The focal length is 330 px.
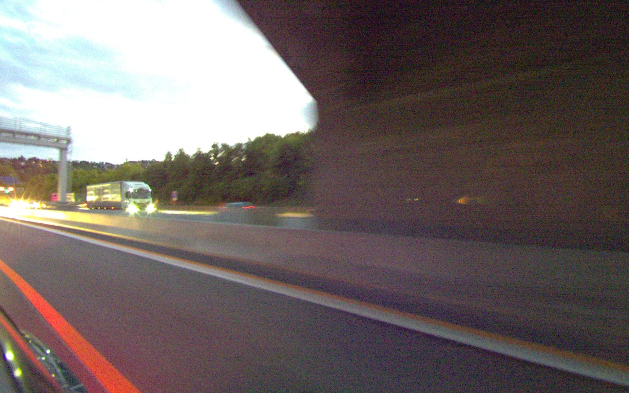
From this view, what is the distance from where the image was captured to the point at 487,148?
6.90 metres

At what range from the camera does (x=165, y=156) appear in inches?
3110

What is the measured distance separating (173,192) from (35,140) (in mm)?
45647

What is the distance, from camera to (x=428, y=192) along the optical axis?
7710 mm

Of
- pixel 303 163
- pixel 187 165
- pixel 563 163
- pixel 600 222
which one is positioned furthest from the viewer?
pixel 187 165

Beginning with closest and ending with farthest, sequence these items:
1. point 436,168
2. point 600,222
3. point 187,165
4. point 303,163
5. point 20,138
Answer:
point 600,222
point 436,168
point 20,138
point 303,163
point 187,165

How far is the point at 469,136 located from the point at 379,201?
8.51 feet

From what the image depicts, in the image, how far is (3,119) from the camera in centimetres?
2453

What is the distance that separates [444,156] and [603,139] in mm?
2731

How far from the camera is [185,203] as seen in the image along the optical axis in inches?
2620

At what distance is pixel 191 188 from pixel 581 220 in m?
68.5

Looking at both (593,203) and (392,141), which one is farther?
(392,141)

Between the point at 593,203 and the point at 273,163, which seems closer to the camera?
the point at 593,203

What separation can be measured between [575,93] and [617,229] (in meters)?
2.39

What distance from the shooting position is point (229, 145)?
62.3m

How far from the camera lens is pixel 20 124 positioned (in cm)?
2513

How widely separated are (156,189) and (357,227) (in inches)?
2991

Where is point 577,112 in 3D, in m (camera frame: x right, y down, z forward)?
(4.83, -1.45, 5.88)

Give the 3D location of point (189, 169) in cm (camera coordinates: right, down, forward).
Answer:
(-2448, -507, 6660)

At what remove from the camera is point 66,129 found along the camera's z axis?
90.0 feet

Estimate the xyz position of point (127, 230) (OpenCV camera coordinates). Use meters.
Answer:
(-6.88, 1.27, 12.36)

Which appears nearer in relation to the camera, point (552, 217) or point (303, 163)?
point (552, 217)

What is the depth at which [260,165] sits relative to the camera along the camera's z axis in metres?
57.3
